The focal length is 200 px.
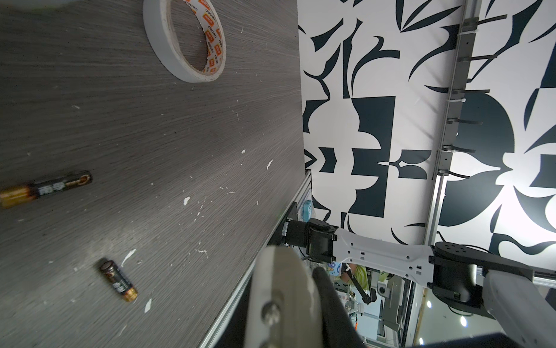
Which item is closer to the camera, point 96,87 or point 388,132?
point 96,87

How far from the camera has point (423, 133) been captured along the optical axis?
0.615 meters

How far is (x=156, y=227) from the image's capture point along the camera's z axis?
222 mm

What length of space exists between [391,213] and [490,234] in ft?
0.988

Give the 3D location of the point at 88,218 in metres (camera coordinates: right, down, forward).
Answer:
(-0.150, 0.033, 0.168)

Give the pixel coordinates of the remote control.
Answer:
(282,304)

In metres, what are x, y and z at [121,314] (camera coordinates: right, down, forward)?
(-0.145, 0.121, 0.198)

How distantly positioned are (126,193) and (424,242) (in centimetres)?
89.1

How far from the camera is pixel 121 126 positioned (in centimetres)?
18.3

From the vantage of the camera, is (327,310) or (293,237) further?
(293,237)

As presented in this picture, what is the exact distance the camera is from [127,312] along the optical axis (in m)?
0.204

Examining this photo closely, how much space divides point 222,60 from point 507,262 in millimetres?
535

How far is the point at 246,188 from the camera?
38.3 centimetres

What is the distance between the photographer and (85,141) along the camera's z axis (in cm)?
16.2

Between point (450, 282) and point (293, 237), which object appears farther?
point (293, 237)

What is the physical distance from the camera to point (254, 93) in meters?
0.384

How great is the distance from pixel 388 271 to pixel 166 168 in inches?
18.52

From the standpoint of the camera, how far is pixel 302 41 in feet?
2.141
